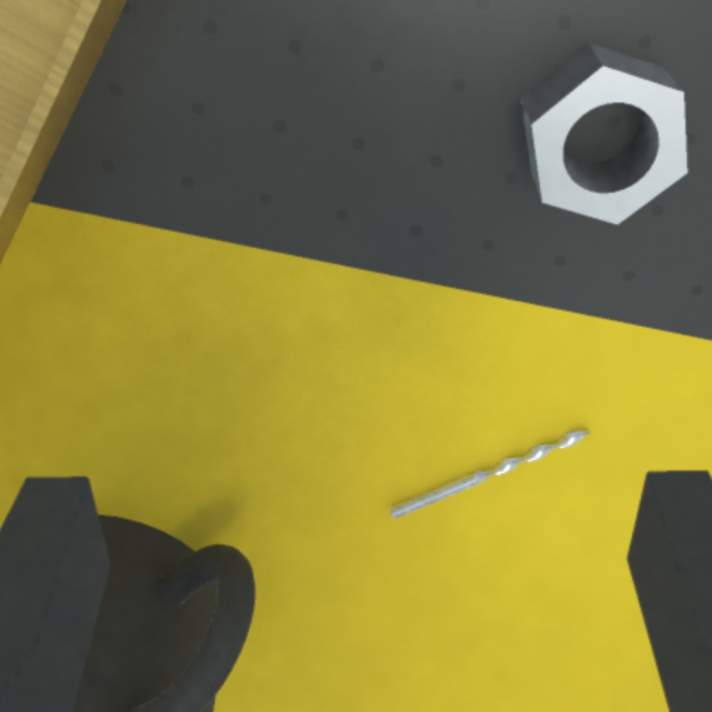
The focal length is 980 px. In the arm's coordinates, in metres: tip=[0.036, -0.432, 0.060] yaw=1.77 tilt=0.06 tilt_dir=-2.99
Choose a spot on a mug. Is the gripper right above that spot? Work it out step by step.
Mug: pixel (165, 622)
Spot straight below the gripper: (363, 121)
Error right in the image ≈ -0.057 m
Error up in the image ≈ -0.132 m
Image right, in the arm's axes = (cos(yaw), sin(yaw)) = (cos(1.77), sin(1.77)) = (-0.198, 0.980)
Image up, in the arm's axes = (-sin(yaw), cos(yaw)) = (-0.980, -0.198)
Move = error right × image right + error up × image up = -0.057 × (-0.198, 0.980) + (-0.132) × (-0.980, -0.198) = (0.141, -0.030) m
New position = tip + move = (0.036, -0.432) + (0.141, -0.030) = (0.177, -0.462) m
Length of the move = √(0.141² + (-0.030)²) = 0.144 m
Lined up (within 0.02 m)? 0.144 ≥ 0.02, so no
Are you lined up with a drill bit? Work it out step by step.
Drill bit: pixel (482, 475)
Spot straight below the gripper: (363, 121)
Error right in the image ≈ 0.033 m
Error up in the image ≈ -0.105 m
Image right, in the arm's axes = (cos(yaw), sin(yaw)) = (cos(1.77), sin(1.77)) = (-0.198, 0.980)
Image up, in the arm's axes = (-sin(yaw), cos(yaw)) = (-0.980, -0.198)
Move = error right × image right + error up × image up = 0.033 × (-0.198, 0.980) + (-0.105) × (-0.980, -0.198) = (0.096, 0.053) m
New position = tip + move = (0.036, -0.432) + (0.096, 0.053) = (0.132, -0.379) m
Length of the move = √(0.096² + 0.053²) = 0.110 m
Lined up (within 0.02 m)? 0.110 ≥ 0.02, so no
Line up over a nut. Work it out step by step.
Nut: pixel (623, 171)
Spot straight below the gripper: (363, 121)
Error right in the image ≈ 0.058 m
Error up in the image ≈ -0.009 m
Image right, in the arm's axes = (cos(yaw), sin(yaw)) = (cos(1.77), sin(1.77)) = (-0.198, 0.980)
Image up, in the arm's axes = (-sin(yaw), cos(yaw)) = (-0.980, -0.198)
Move = error right × image right + error up × image up = 0.058 × (-0.198, 0.980) + (-0.009) × (-0.980, -0.198) = (-0.003, 0.059) m
New position = tip + move = (0.036, -0.432) + (-0.003, 0.059) = (0.033, -0.373) m
Length of the move = √((-0.003)² + 0.059²) = 0.059 m
Already lined up (within 0.02 m)? 0.059 ≥ 0.02, so no
